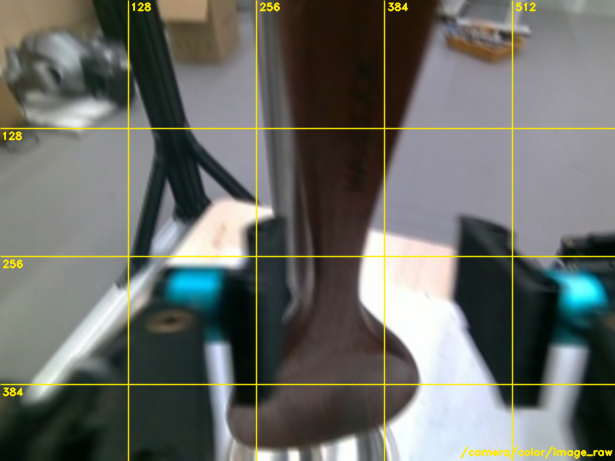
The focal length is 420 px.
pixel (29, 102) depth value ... 2.08 m
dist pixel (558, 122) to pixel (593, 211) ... 0.65 m
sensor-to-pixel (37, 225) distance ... 1.52 m
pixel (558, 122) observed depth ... 1.91 m
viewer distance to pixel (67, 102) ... 2.08 m
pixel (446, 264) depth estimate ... 0.52 m
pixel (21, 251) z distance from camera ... 1.43 m
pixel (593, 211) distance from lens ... 1.47 m
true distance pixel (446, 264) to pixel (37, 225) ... 1.50 m
